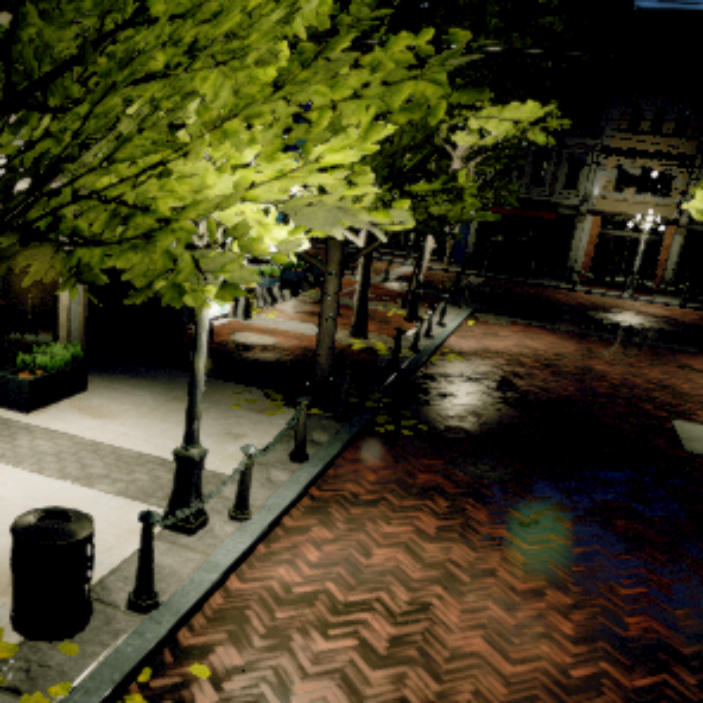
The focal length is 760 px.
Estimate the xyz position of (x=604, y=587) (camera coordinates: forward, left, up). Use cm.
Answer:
(808, -259, -248)

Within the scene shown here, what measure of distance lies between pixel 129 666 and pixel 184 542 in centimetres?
200

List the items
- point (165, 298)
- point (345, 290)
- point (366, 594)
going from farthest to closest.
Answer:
point (345, 290) → point (366, 594) → point (165, 298)

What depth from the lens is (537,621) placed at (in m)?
7.21

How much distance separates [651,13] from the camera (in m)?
36.7

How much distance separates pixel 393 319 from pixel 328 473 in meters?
11.7

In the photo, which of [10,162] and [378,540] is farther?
[378,540]

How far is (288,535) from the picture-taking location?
8104 millimetres

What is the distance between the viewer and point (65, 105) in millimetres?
4311

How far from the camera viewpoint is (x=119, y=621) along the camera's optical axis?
5877mm

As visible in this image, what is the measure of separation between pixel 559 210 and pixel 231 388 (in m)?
29.7

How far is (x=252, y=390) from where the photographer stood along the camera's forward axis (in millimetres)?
12733

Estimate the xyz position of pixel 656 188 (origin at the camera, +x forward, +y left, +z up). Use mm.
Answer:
(29071, -10777, 5744)

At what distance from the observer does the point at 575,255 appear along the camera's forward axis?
39.1 metres

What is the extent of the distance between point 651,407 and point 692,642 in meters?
9.33

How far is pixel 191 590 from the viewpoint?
255 inches

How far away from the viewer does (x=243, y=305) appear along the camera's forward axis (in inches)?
736

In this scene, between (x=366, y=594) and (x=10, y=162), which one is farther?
(x=366, y=594)

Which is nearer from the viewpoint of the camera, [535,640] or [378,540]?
[535,640]

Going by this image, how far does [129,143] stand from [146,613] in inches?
155

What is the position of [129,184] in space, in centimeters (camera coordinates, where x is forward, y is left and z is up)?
(433, 129, 96)

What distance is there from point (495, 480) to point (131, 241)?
8230 mm

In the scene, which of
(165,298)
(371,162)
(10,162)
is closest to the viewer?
(165,298)
